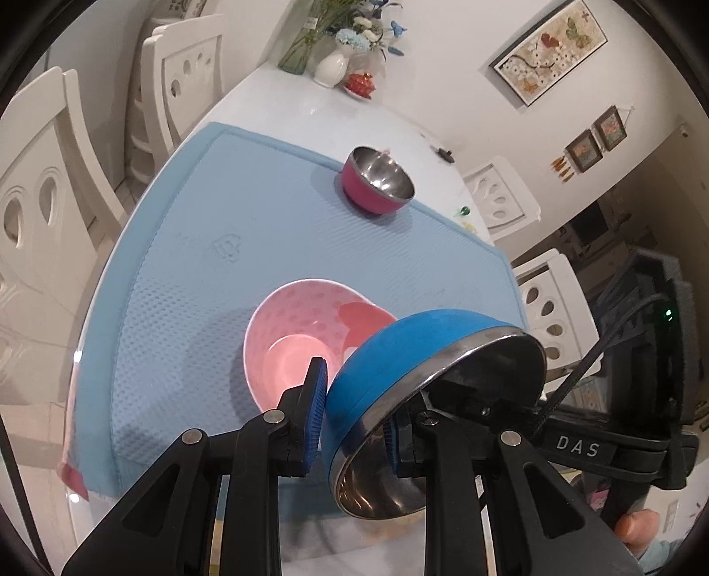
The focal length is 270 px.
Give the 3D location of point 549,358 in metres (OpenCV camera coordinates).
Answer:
(0.529, 0.169, 0.575)

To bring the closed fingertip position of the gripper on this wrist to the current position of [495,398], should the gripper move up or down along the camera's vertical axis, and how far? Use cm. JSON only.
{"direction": "down", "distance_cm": 2.4}

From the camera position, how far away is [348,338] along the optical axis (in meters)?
0.259

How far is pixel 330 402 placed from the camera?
0.102 meters

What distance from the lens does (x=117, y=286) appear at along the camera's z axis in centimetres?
17.8

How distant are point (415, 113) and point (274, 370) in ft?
3.520

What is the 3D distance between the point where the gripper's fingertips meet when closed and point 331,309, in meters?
0.115

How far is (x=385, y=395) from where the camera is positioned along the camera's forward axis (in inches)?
3.13

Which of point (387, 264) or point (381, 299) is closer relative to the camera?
point (381, 299)

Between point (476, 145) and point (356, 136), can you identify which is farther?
point (476, 145)

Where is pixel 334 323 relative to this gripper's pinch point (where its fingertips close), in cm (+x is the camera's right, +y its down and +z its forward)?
(-1.6, -0.8, 12.2)

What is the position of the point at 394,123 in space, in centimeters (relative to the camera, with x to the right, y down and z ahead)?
(14.8, -58.8, 79.9)

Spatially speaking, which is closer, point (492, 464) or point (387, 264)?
point (492, 464)

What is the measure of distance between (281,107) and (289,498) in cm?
66.3

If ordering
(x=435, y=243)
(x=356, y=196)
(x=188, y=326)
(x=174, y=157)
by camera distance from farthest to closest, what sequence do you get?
(x=435, y=243), (x=356, y=196), (x=174, y=157), (x=188, y=326)

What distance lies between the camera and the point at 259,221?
0.299 m

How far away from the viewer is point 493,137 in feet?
3.116

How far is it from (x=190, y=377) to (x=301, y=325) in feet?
0.363

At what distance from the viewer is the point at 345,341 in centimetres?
26.0

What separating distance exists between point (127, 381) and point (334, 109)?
739 mm

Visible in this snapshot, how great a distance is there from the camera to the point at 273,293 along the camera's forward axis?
193mm

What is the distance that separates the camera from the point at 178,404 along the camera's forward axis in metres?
0.173

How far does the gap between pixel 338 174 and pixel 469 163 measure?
966 millimetres

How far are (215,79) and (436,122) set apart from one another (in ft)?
2.760

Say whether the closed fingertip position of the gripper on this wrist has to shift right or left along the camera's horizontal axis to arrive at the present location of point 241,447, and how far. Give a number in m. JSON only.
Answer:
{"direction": "left", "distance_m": 0.029}

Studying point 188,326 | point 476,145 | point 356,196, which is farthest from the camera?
point 476,145

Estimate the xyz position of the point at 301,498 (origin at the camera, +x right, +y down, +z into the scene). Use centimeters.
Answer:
(-4.3, 17.4, 18.4)
